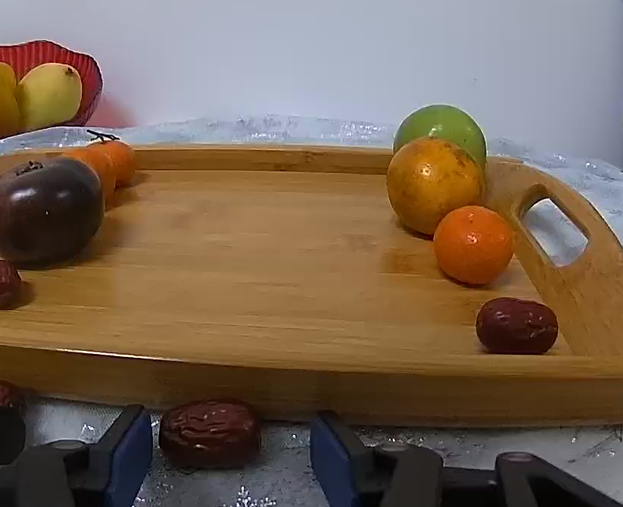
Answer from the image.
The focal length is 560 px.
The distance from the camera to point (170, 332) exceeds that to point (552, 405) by 4.1 cm.
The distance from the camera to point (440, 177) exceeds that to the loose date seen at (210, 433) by 11.7 cm.
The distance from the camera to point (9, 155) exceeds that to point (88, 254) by 8.1 cm.
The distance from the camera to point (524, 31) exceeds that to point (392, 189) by 37.3 cm.
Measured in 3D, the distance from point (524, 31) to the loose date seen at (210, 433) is 68.6 cm.
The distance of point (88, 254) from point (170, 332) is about 8.8 cm.
